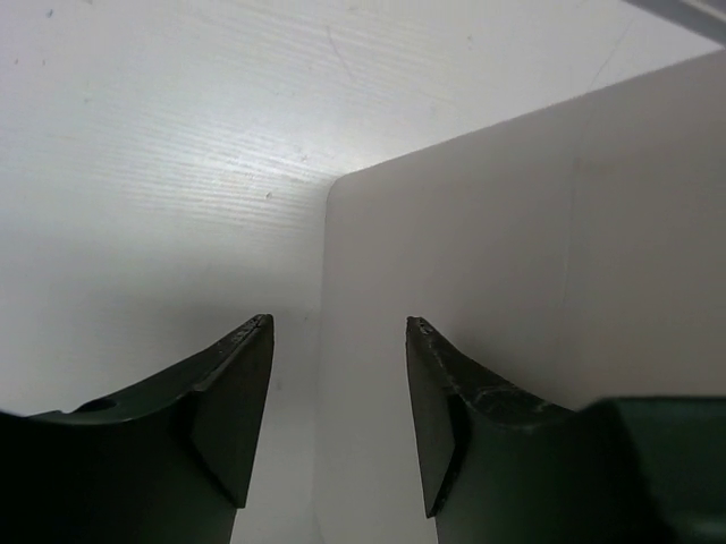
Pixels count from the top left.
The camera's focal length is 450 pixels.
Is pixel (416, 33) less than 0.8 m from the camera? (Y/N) Y
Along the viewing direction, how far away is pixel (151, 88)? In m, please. 0.271 m
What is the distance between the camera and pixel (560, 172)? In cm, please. 11.7 cm
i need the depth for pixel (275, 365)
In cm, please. 31.5 cm
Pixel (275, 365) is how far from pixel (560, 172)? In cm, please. 24.4 cm
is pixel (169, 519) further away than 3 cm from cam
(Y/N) Y
